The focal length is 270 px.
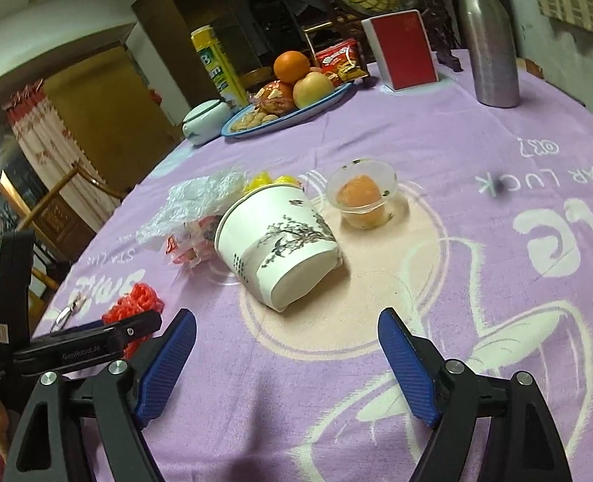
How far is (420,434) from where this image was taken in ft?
0.295

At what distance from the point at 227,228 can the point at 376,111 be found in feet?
0.972

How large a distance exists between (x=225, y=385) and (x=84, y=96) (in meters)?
2.419

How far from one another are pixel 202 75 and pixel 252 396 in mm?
2565

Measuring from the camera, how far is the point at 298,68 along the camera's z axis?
436mm

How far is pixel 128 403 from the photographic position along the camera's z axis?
57mm

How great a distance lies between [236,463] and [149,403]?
0.086 m

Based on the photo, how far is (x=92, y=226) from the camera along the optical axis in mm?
1511

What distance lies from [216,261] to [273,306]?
10.7cm

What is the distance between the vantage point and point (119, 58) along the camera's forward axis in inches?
66.43

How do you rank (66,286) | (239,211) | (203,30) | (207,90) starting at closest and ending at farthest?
1. (239,211)
2. (66,286)
3. (203,30)
4. (207,90)

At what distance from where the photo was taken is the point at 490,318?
114mm

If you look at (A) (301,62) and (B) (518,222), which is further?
(A) (301,62)

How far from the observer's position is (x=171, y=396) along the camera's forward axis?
0.153 meters

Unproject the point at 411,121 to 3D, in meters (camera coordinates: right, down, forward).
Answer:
(0.147, -0.151, 0.298)

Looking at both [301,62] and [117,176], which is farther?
[117,176]

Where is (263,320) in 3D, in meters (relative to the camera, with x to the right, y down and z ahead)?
(-0.022, 0.054, 0.178)

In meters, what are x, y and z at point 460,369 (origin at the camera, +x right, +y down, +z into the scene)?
(0.054, 0.042, 0.069)

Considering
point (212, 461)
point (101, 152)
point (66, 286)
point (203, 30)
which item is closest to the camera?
point (212, 461)

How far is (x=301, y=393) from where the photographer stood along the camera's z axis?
0.130 metres

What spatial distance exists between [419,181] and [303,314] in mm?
150

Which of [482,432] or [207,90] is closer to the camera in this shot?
[482,432]

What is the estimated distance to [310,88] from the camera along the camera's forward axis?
0.428m
